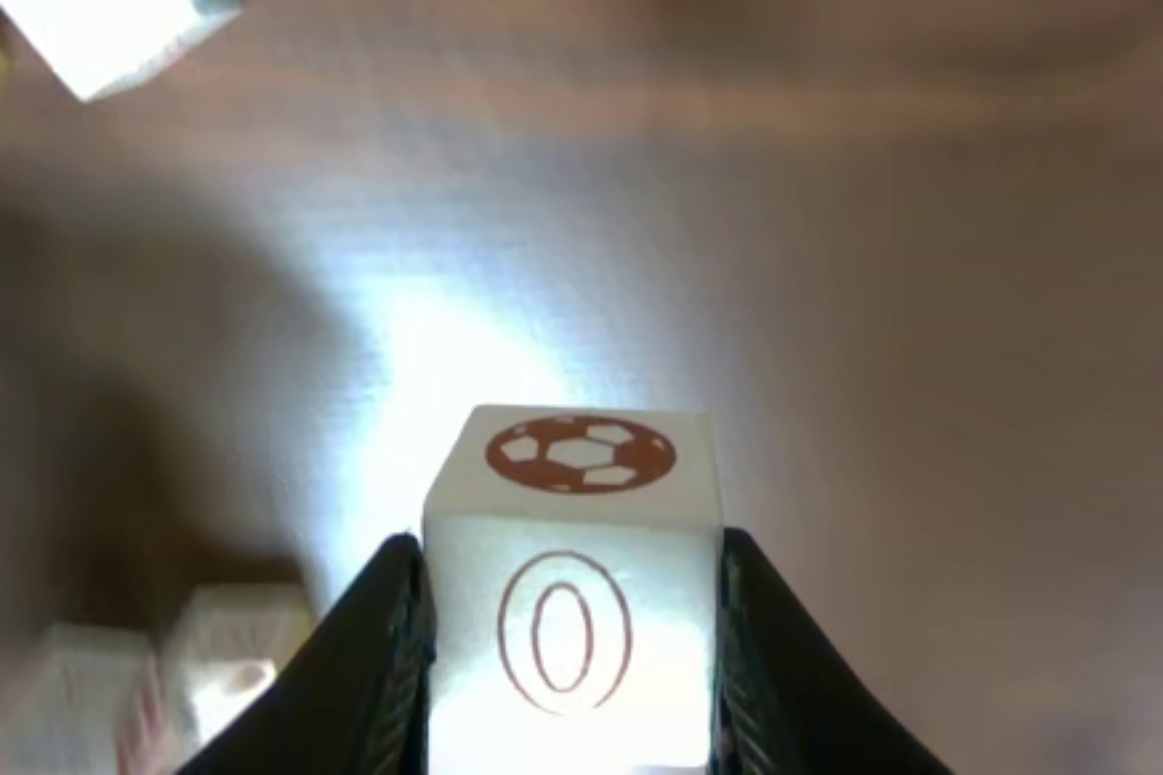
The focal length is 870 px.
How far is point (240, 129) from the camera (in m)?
0.196
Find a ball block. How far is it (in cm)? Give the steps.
Position in the image: (573, 517)
Opposite edges: (432, 589), (714, 589)
Size in pixels = 714 - 432 = 282 px
True size ≈ 2.9 cm
Distance from the camera = focal length * true size / size in pixels = 870 * 2.9 / 282 = 8.9 cm
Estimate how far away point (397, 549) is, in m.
0.089
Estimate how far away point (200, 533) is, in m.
0.238
